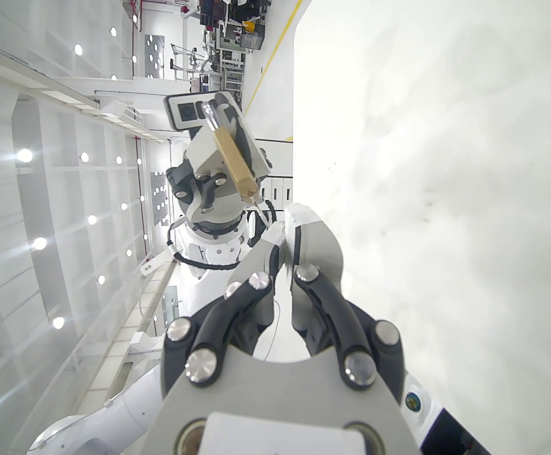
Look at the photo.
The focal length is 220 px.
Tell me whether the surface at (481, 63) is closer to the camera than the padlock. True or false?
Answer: false
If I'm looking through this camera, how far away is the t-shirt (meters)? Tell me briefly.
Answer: I can't spot any t-shirt.
